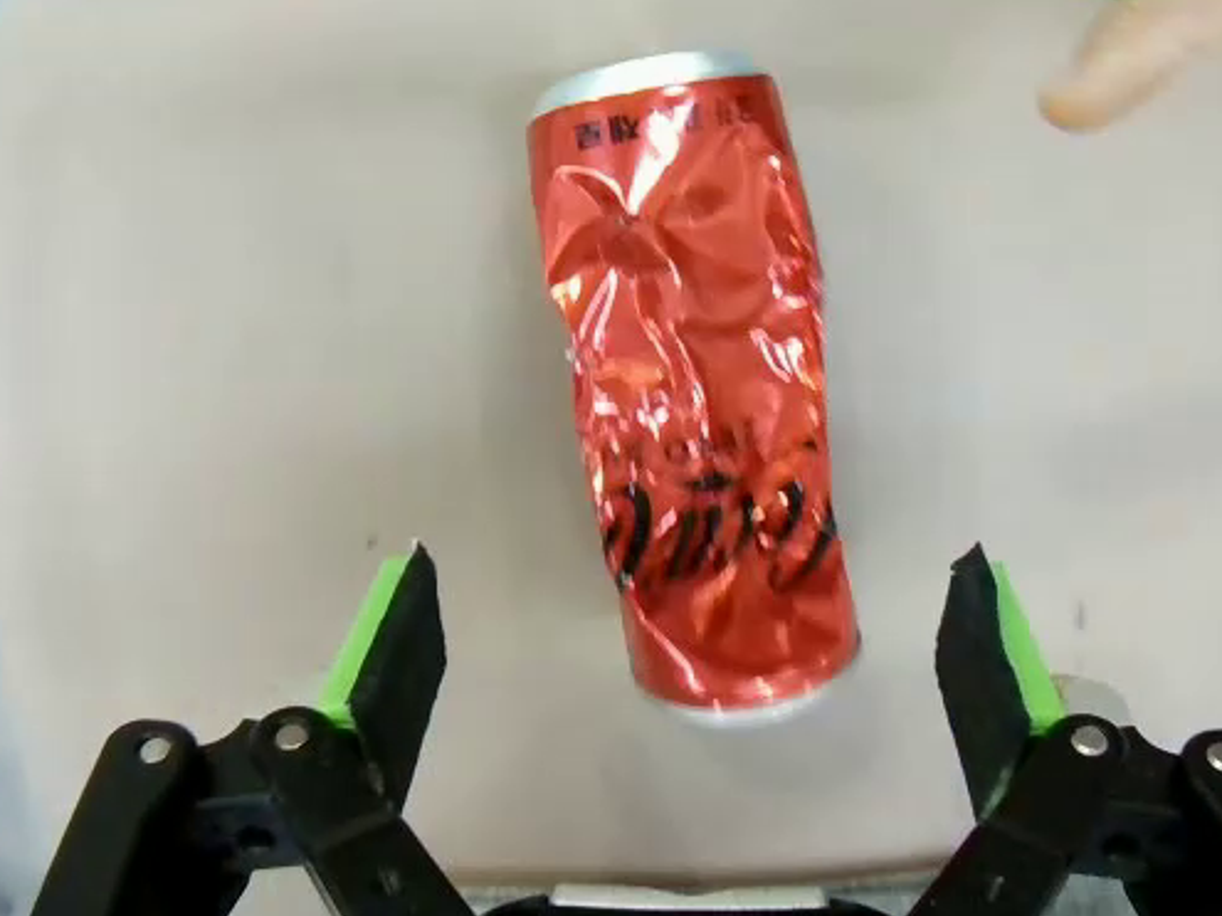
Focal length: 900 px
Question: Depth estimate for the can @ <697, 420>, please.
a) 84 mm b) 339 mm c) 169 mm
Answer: c

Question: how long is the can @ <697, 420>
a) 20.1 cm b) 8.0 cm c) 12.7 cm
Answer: c

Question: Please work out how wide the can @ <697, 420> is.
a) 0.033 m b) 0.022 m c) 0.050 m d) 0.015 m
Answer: c

